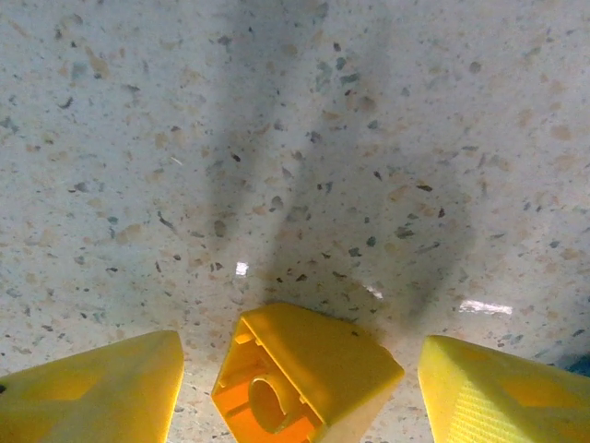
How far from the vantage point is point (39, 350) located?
4.07 inches

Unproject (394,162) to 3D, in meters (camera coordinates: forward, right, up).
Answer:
(0.077, 0.021, 0.012)

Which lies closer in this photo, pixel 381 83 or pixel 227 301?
pixel 381 83

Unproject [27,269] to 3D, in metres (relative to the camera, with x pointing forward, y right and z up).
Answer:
(0.091, -0.069, -0.013)

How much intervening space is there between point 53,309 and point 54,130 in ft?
0.165

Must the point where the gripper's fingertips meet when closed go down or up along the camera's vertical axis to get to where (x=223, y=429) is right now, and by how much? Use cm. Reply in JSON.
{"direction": "down", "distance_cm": 3.4}

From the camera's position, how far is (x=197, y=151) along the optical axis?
0.252ft

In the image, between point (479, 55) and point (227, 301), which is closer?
point (479, 55)

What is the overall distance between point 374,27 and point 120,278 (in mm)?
82

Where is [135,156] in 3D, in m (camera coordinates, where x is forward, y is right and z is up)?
(0.078, -0.035, 0.014)

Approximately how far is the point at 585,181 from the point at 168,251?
9.6cm

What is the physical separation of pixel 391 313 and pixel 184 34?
7.9 cm

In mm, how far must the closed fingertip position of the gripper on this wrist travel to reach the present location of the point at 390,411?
41

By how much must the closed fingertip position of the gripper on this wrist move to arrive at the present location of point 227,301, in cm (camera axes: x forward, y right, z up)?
(0.1, -1.9, 1.3)

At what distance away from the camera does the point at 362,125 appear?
73mm

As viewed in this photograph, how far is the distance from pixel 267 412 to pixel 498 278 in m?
0.066

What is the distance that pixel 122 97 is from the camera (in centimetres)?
7.3

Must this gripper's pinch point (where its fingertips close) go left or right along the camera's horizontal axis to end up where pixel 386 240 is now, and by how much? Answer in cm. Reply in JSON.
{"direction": "right", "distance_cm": 2.0}

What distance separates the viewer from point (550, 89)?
0.069m

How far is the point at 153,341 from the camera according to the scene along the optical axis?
8.2 cm

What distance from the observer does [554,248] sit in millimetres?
84

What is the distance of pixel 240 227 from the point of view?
0.084 meters

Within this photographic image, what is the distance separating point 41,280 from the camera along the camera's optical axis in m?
0.093
